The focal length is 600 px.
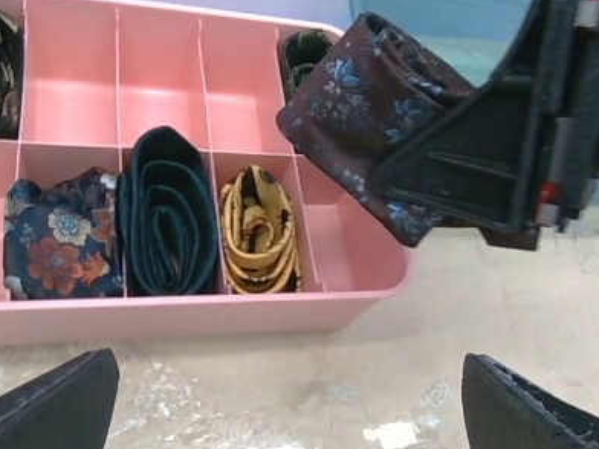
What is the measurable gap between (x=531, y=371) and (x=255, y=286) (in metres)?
0.250

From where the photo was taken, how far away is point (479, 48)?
65.9cm

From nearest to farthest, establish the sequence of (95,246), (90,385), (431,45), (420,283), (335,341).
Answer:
(90,385), (95,246), (335,341), (420,283), (431,45)

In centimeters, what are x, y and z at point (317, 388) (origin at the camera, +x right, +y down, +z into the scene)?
(1.3, 11.7, 41.7)

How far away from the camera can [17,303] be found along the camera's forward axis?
30.9 centimetres

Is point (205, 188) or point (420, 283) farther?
point (420, 283)

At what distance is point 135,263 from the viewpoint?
0.349m

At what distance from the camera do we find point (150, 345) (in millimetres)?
400

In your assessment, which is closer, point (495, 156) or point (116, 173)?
point (495, 156)

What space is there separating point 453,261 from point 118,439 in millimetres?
302

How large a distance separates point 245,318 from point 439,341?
0.563 feet

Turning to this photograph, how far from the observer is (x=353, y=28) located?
0.289m

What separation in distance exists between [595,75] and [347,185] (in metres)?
0.126

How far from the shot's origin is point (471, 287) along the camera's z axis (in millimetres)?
500

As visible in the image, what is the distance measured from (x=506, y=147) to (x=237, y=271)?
183 millimetres

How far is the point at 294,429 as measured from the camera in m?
0.397

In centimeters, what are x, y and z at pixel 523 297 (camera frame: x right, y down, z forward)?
(19.6, 6.4, 51.1)

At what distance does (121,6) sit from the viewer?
451 mm

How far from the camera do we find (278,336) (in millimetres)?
429

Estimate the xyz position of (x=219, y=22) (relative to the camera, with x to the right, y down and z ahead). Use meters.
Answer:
(-0.061, -0.154, 0.469)

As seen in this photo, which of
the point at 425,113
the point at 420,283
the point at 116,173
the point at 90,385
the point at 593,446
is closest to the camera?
the point at 593,446

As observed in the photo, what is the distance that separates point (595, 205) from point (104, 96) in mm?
473

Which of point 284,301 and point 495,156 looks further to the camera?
point 284,301
